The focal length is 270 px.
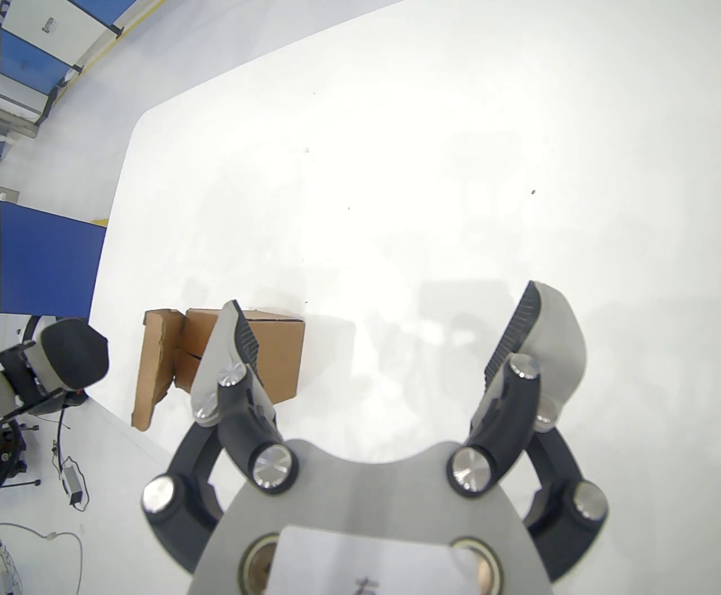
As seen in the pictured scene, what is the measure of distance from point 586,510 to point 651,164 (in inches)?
9.60

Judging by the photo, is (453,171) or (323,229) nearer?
(453,171)

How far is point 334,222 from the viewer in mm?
293

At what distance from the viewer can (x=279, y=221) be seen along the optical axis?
327 millimetres

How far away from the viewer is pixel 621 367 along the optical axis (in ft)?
0.595

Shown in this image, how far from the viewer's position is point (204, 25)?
187.7 centimetres

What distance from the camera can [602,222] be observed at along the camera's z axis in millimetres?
198

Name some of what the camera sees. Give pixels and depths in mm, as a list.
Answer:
- carton (281, 355): 260 mm

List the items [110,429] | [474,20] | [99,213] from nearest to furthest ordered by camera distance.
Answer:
[474,20]
[110,429]
[99,213]

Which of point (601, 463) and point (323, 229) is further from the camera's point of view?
point (323, 229)

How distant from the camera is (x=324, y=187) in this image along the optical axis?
12.07 inches

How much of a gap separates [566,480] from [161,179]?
0.630 metres

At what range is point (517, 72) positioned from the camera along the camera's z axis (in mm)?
237

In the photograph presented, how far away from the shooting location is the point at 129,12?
2.587 meters

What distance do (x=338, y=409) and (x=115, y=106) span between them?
3.699m

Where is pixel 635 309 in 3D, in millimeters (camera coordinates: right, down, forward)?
(180, 15, 183)

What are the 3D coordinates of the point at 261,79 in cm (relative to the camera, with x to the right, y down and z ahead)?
(-16.3, -30.7, 38.3)

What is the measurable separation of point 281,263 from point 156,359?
16.9 centimetres
